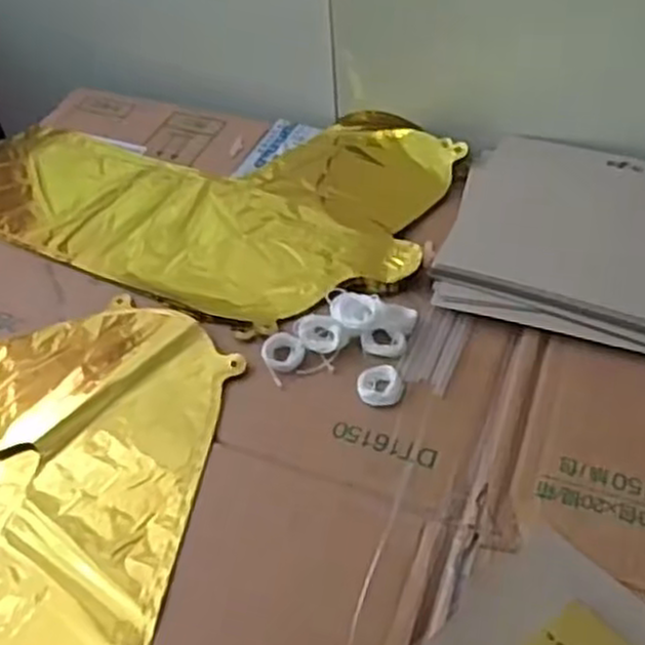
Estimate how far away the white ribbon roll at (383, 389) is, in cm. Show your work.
Opposite edges: (356, 386), (404, 386)
True size ≈ 3.0 cm
Size in pixels = 404 - 356 = 48 px
Focal length ≈ 790 px
Distance from the camera = focal length × true size / size in pixels = 790 × 3.0 / 48 = 49.4 cm
